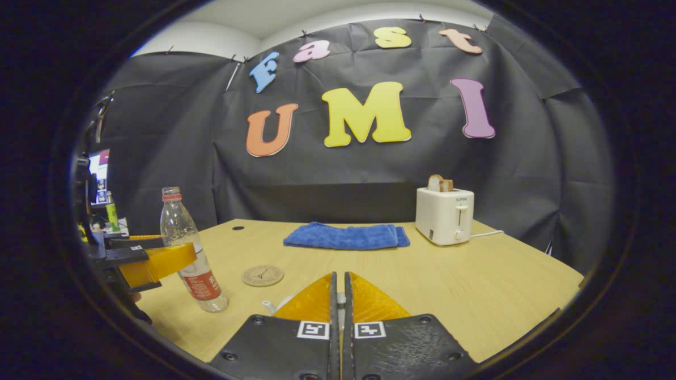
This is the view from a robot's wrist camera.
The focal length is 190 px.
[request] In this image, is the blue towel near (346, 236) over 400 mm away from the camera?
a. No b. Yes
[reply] b. Yes
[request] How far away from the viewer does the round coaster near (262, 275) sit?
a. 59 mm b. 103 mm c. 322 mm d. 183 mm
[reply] c. 322 mm
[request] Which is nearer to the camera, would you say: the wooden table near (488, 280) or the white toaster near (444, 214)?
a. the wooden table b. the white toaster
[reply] a. the wooden table
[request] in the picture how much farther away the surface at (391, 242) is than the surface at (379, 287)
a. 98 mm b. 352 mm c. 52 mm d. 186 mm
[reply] d. 186 mm
